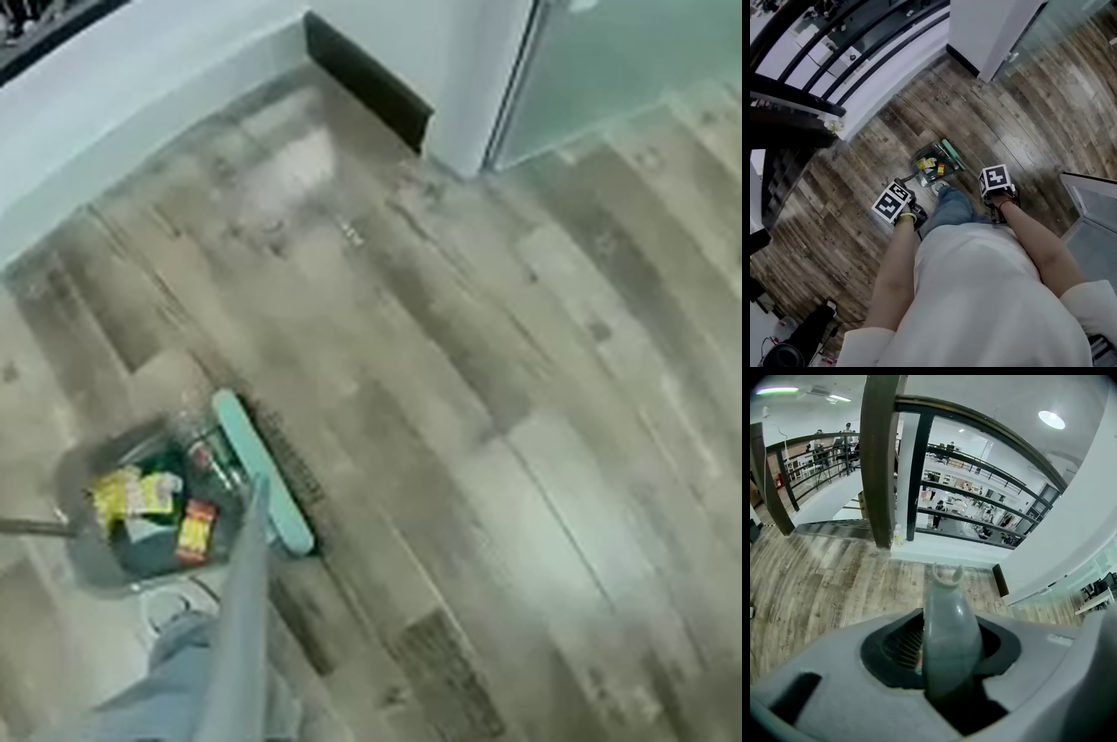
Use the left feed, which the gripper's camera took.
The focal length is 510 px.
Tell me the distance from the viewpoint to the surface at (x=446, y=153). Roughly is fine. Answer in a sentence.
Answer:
The depth of the surface at (x=446, y=153) is 91 cm.
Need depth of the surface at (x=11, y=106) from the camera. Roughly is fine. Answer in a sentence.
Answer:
The surface at (x=11, y=106) sits 84 cm from the camera.
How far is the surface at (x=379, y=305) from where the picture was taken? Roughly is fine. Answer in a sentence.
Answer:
From the lens, the surface at (x=379, y=305) is about 84 cm away.
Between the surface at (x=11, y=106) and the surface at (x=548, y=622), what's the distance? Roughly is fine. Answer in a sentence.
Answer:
In the real scene, the surface at (x=11, y=106) and the surface at (x=548, y=622) are separated by 132 cm, point to point.
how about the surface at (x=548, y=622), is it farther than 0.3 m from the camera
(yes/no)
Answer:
Yes
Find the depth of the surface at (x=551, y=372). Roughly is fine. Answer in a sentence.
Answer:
The surface at (x=551, y=372) is at a depth of 83 cm.
